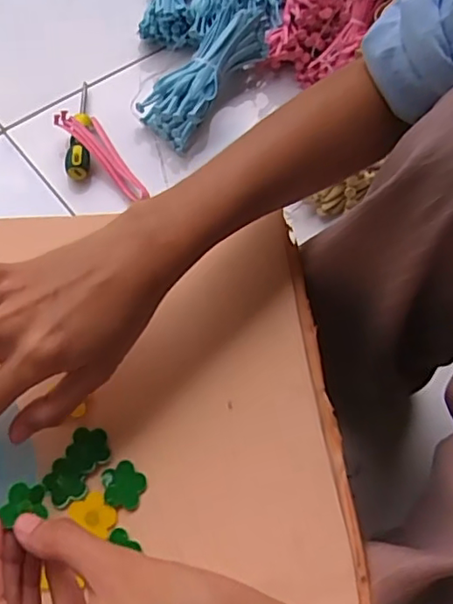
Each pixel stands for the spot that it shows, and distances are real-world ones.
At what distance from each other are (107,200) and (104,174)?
1.36 inches

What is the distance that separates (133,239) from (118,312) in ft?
0.127

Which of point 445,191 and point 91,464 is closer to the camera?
point 445,191

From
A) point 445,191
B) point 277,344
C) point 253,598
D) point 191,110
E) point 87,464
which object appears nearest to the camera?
point 253,598

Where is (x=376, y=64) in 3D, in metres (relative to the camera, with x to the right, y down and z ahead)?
(0.088, -0.139, 0.335)

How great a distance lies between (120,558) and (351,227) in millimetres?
200

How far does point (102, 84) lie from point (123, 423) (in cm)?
54.6

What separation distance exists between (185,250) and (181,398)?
0.088 metres

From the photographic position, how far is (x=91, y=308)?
11.28 inches

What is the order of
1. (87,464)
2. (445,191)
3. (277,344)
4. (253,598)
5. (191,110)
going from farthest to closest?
(191,110) > (277,344) > (87,464) > (445,191) > (253,598)

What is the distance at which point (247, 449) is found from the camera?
339mm

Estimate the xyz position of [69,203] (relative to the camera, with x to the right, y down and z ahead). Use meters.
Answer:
(-0.190, -0.118, 0.679)

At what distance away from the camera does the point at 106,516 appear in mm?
313

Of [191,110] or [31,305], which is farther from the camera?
[191,110]

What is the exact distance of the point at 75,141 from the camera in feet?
2.198

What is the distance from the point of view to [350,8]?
71.7 cm

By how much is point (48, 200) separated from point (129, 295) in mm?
492

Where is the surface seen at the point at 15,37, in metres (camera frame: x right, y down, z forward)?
(-0.399, -0.499, 1.014)

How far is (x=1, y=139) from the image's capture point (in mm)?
669

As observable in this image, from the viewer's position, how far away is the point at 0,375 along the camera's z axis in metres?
0.278

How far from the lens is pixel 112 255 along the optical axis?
0.299 metres

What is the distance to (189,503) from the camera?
1.061 feet

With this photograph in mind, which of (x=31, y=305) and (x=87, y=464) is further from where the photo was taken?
(x=87, y=464)
